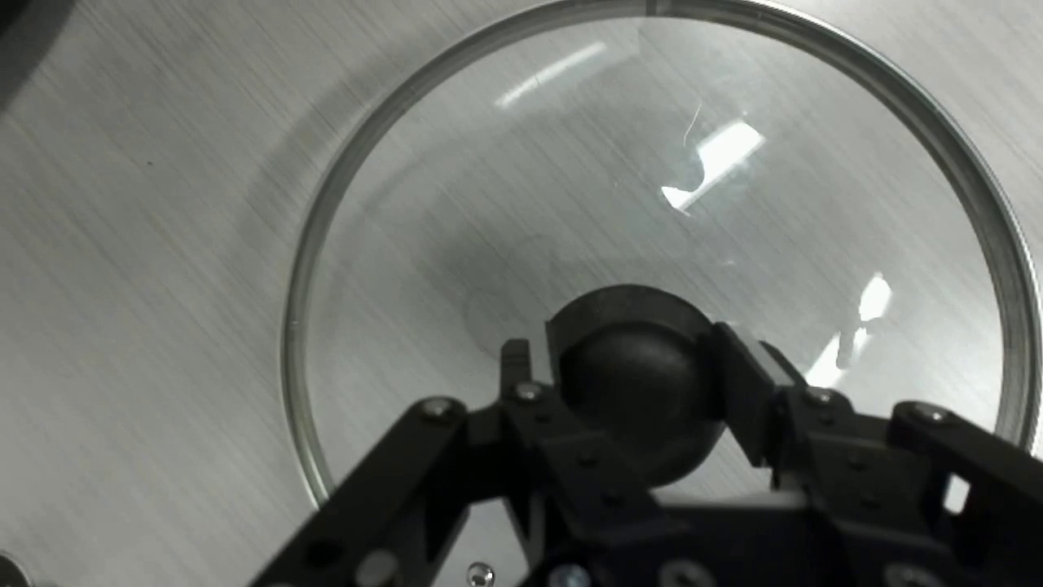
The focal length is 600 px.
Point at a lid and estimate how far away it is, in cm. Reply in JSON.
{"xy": [693, 152], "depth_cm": 22.5}
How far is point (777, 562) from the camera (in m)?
0.085
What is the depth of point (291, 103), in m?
0.259
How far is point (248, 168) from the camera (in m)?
0.264
